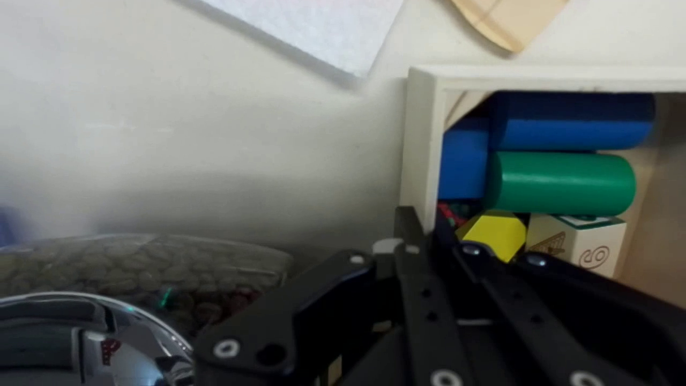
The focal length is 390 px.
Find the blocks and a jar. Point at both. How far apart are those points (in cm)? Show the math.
Blocks: at (560, 182), depth ≈ 16.7 cm
Jar: at (145, 262), depth ≈ 15.8 cm
Offset across the image ≈ 17.4 cm
Depth offset = 16.7 - 15.8 = 0.9 cm
Distance = sqrt(offset across the image^2 + depth offset^2) = sqrt(17.4^2 + 0.9^2) = 17.4 cm
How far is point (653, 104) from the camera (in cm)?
16.1
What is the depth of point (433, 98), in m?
0.14
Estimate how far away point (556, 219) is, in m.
0.18
